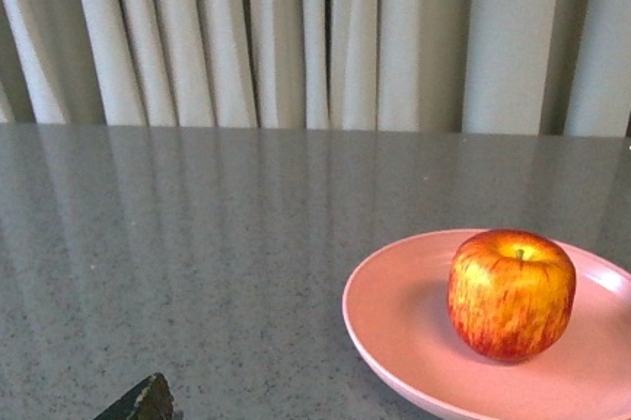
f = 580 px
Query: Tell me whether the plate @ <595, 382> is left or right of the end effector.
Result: right
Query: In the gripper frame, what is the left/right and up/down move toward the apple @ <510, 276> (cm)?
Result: 7.2 to the right, 8.8 down
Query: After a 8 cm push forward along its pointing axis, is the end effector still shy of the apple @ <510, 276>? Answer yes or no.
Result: yes
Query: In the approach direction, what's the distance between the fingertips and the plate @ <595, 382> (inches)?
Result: 6.5
